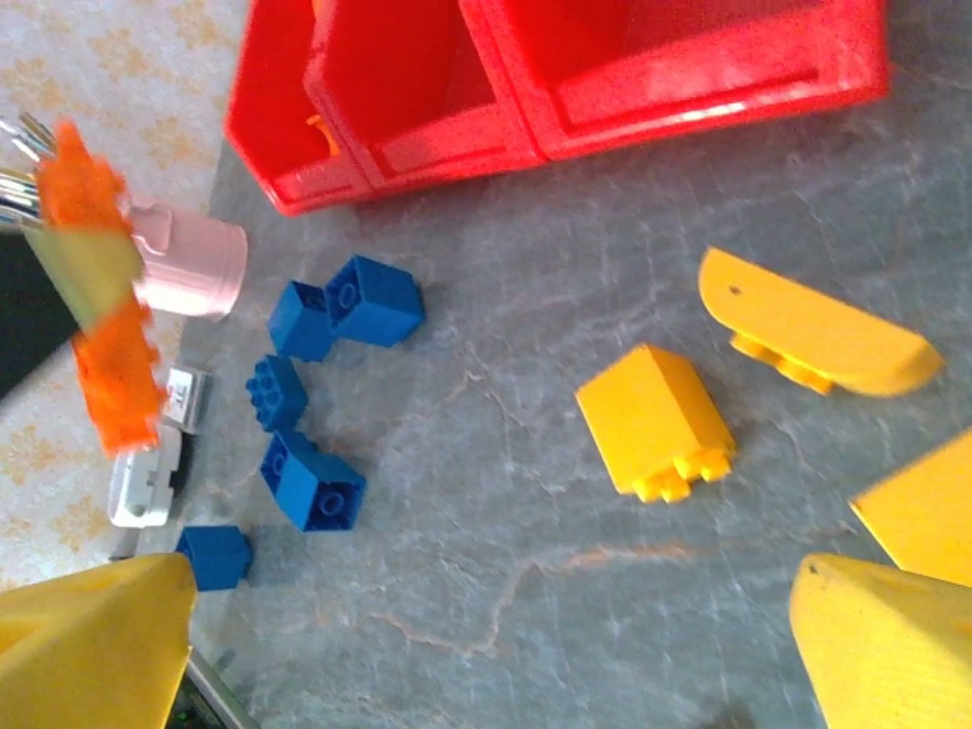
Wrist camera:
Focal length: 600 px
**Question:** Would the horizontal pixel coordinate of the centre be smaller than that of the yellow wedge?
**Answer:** Yes.

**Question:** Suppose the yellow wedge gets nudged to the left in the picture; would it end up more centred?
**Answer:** Yes.

